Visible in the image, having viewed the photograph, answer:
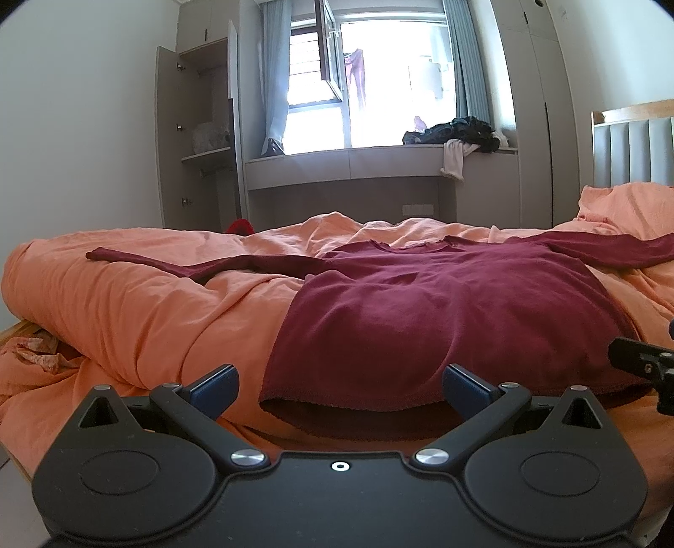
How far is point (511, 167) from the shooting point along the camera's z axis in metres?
1.672

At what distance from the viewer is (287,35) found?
72.84 inches

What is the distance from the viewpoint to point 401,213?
2.323 meters

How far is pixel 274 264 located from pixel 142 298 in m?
0.210

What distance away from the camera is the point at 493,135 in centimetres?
168.6

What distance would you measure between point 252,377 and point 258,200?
6.387 ft

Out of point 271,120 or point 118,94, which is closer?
point 118,94

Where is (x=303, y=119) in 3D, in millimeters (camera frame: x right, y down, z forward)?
(-318, -1411, 2297)

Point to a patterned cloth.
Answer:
(48,362)

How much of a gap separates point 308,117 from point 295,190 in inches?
26.14

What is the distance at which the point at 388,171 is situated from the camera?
5.857 feet

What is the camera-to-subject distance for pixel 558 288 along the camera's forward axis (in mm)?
297

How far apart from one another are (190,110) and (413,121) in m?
1.837

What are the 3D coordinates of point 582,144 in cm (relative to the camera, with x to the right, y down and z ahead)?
(162.4, -99.7, 148.6)

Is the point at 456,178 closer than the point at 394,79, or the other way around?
the point at 456,178

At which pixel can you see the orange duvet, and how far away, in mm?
(139,308), 327 mm

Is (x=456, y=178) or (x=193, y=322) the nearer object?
(x=193, y=322)

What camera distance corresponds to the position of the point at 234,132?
5.175 feet

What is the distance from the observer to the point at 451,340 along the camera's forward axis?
0.808 ft
